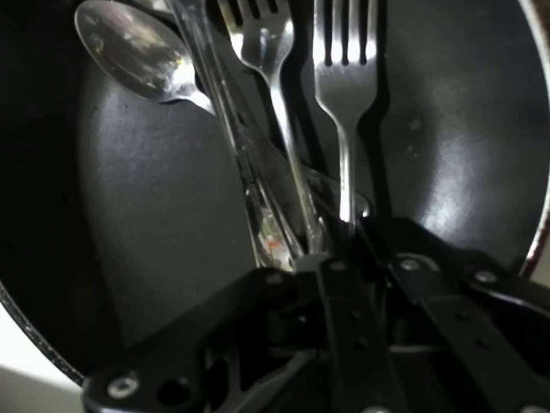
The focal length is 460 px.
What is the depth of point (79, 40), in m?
0.177
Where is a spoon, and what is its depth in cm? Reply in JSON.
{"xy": [137, 49], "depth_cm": 17.9}
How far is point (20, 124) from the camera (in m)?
0.172
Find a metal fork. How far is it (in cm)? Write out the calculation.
Position in the image: (344, 50)
Edge pixels: (317, 100), (373, 100)
Apparent size = 373 - 317 = 56 px
True size ~ 2.2 cm
Depth = focal length * true size / apparent size = 460 * 2.2 / 56 = 18.1 cm
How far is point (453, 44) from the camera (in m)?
0.163
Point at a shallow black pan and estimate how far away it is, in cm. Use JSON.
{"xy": [98, 190], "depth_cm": 19.1}
